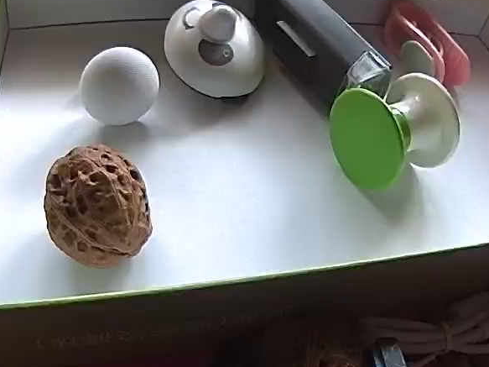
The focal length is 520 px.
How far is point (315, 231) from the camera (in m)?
0.157
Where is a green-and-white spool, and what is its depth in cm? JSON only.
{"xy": [391, 135], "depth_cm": 15.1}
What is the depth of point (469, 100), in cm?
22.2
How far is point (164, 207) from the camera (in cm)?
14.8
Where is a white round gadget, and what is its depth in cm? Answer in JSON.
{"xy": [212, 47], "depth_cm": 16.9}
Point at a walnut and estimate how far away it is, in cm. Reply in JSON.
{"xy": [95, 207], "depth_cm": 11.3}
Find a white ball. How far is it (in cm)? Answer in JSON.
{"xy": [120, 86], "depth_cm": 14.9}
